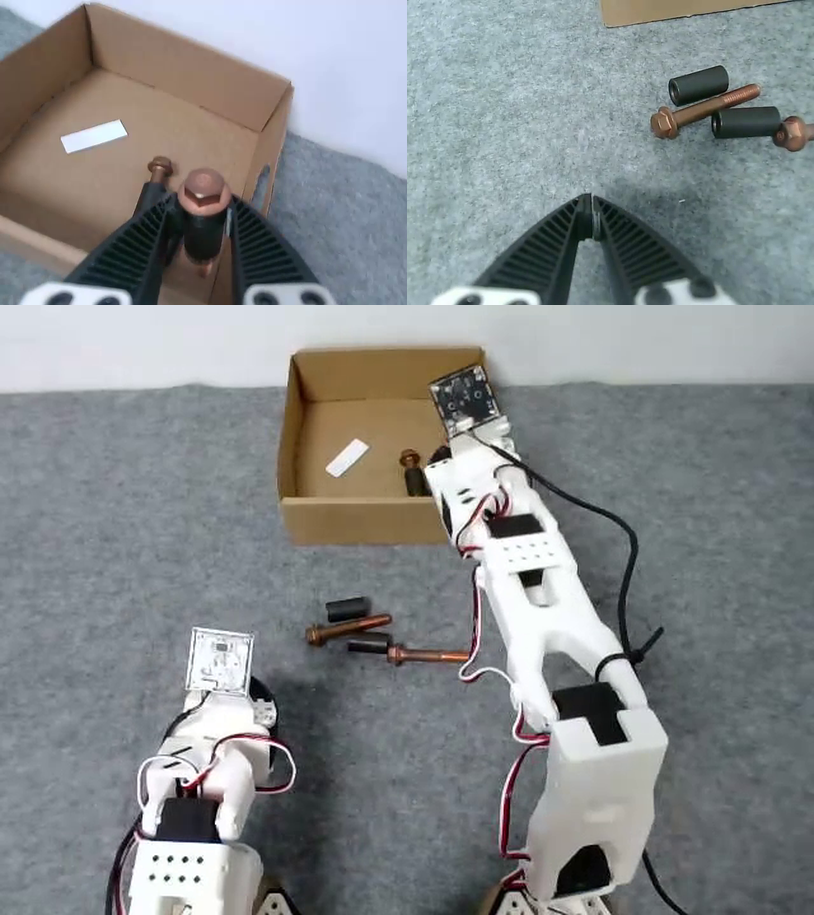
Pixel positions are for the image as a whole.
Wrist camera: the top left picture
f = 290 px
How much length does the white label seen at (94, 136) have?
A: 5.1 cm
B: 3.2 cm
A: 5.1 cm
